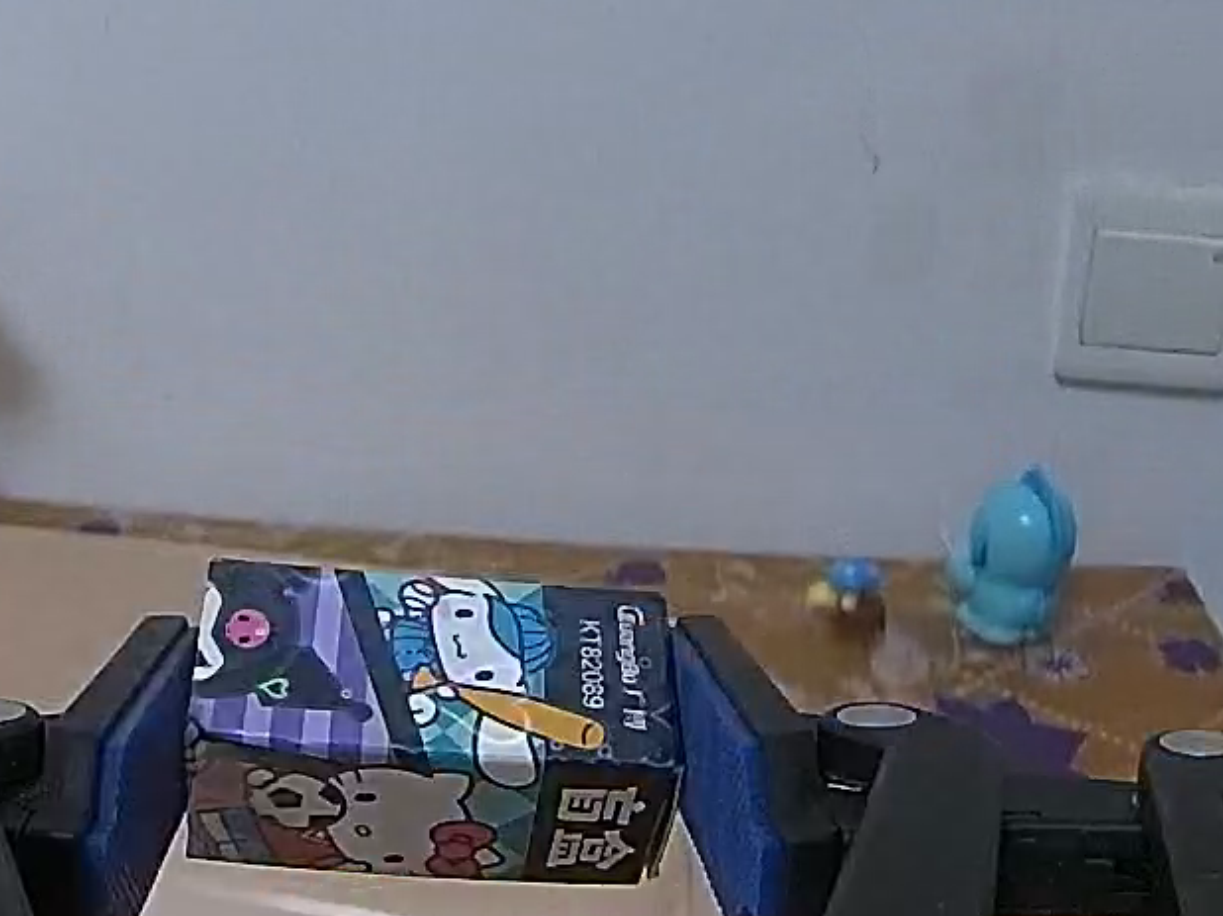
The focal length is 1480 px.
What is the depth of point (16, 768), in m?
0.098
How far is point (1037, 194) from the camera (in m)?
0.587
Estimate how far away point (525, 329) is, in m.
0.640
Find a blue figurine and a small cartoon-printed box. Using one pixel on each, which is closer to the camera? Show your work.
Blue figurine: pixel (1012, 562), depth ~ 55.5 cm
Small cartoon-printed box: pixel (373, 715), depth ~ 12.6 cm
Comparison: 12.6 < 55.5
Closer to the camera: small cartoon-printed box
